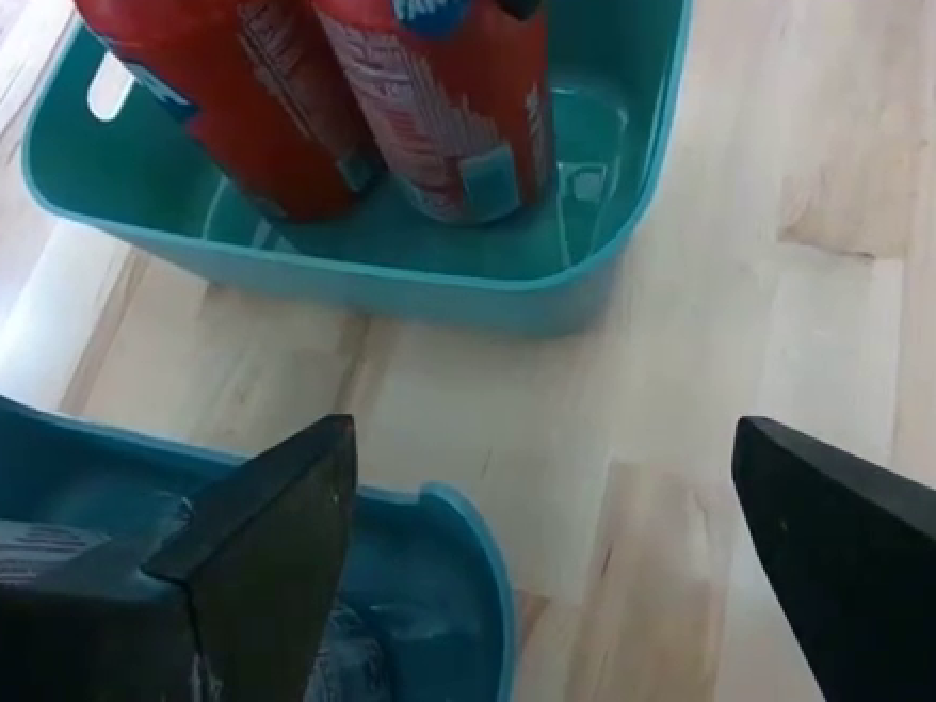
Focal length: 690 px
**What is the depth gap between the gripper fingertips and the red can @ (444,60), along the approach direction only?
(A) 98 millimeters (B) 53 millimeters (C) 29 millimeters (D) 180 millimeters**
A

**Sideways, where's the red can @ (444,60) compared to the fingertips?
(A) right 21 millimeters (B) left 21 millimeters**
B

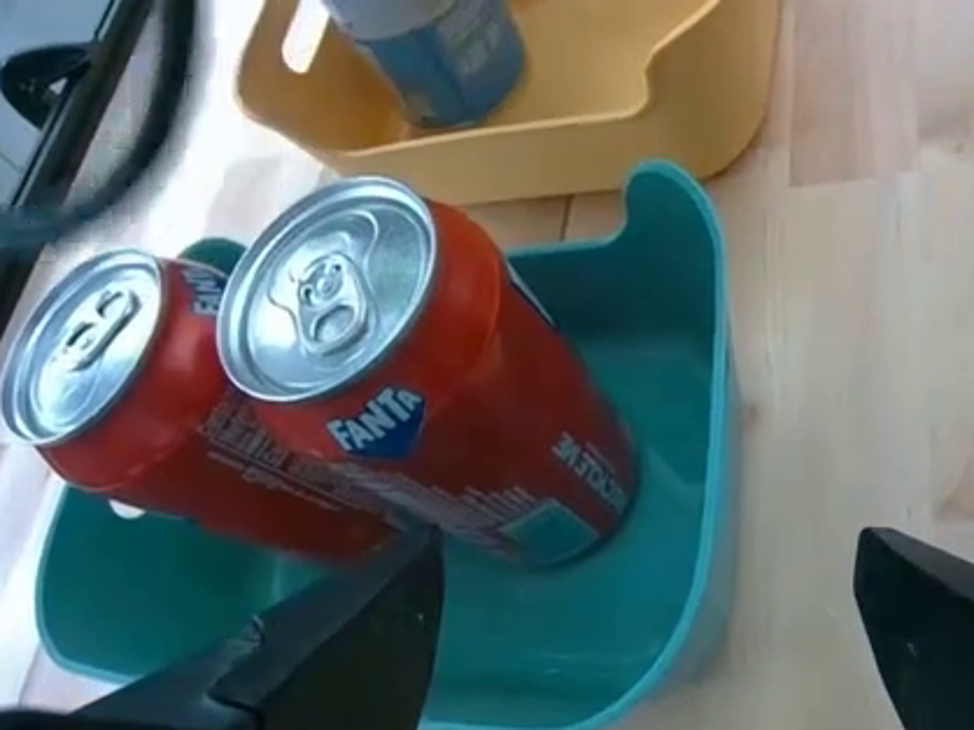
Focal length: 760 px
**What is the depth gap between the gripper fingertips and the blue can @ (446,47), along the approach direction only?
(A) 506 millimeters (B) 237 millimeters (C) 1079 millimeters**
B

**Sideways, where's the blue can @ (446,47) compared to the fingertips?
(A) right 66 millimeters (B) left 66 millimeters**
B

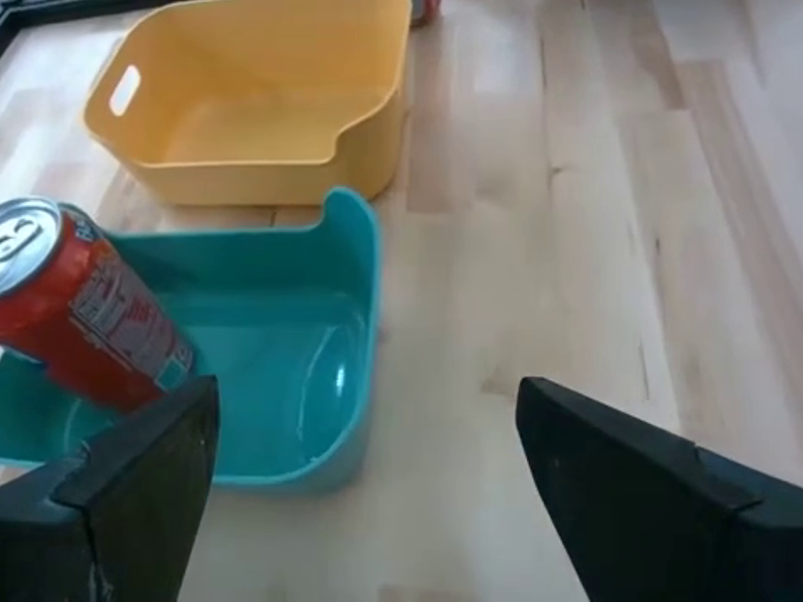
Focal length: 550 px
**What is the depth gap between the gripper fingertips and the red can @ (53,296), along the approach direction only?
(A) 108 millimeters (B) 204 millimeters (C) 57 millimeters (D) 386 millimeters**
A

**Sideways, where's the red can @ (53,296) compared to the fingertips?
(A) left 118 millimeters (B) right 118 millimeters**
A

